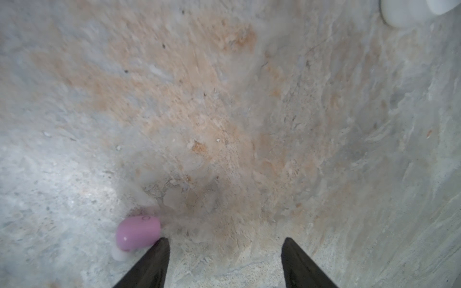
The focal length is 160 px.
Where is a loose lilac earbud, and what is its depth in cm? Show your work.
Location: (138, 231)
Opposite edges: (125, 218), (141, 248)
Span in the image = √((141 − 125)² + (248 − 218)²) = 34 px
Actual span ≈ 1.7 cm
Distance from the camera = focal length × actual span ÷ span in the image = 160 × 1.7 ÷ 34 = 8.0 cm
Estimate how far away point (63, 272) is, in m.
0.086
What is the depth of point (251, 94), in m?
0.100
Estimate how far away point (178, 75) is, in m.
0.085
